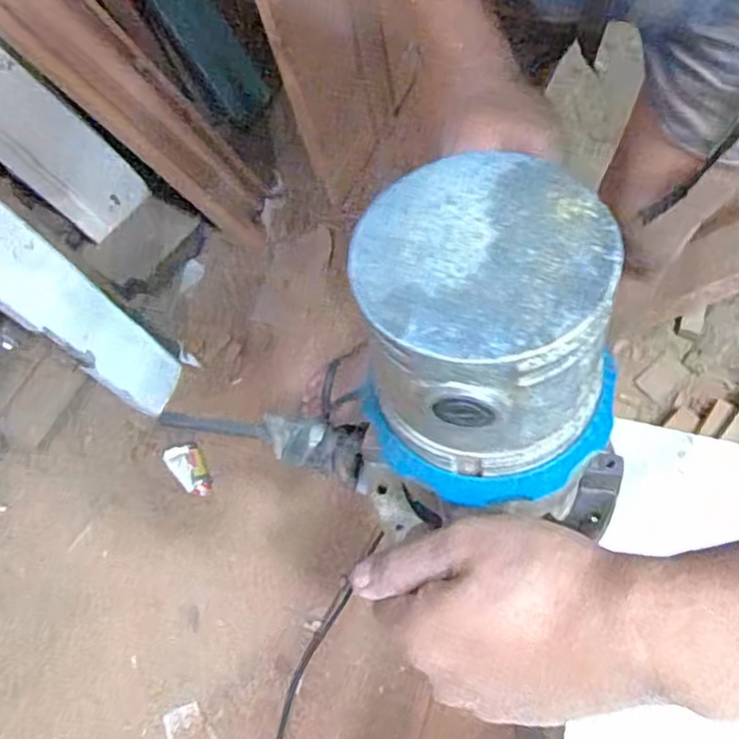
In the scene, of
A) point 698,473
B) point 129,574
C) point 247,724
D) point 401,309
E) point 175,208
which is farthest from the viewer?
point 175,208

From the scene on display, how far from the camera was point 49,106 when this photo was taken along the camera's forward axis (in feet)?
3.51

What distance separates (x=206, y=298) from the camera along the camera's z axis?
120.4 cm

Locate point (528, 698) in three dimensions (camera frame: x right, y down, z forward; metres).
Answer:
(0.062, 0.128, 0.247)

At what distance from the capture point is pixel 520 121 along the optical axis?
0.36 meters

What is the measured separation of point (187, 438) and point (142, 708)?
0.41 m

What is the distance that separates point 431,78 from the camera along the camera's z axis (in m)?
1.31

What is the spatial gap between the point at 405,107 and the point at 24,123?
2.293 feet

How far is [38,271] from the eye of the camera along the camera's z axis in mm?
891

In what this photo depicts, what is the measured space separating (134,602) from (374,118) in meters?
0.98

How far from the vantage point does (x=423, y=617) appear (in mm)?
253

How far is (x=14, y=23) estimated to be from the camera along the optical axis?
86.8cm

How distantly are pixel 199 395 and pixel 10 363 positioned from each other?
1.133 ft

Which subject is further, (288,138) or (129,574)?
(288,138)

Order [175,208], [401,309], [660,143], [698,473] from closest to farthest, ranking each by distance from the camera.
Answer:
1. [401,309]
2. [698,473]
3. [660,143]
4. [175,208]

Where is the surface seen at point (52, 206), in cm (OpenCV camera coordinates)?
(-54.1, -27.8, 108.8)

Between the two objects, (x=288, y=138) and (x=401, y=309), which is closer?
(x=401, y=309)

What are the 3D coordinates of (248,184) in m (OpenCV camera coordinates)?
(-0.242, -0.371, 1.281)

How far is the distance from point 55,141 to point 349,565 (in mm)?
865

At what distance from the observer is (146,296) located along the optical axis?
1.18 m

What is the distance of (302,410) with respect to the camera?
3.474 feet

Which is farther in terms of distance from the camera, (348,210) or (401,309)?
(348,210)

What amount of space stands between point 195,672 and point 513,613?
0.88m
